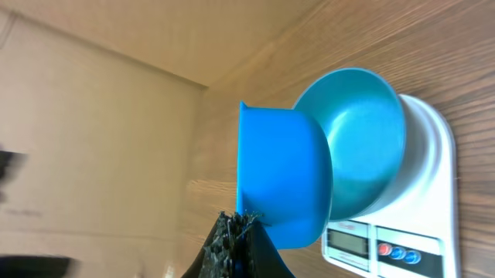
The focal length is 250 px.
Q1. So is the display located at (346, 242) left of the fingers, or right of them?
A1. right

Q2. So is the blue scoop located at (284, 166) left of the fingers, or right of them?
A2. right

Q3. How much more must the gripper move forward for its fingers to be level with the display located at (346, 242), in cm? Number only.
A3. 16.3

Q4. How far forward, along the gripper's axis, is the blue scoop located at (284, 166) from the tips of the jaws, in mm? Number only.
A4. 19

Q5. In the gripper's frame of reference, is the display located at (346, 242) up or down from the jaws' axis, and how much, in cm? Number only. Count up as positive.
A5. -18.1

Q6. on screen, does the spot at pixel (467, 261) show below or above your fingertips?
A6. below

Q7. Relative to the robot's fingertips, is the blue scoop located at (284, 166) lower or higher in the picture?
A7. higher

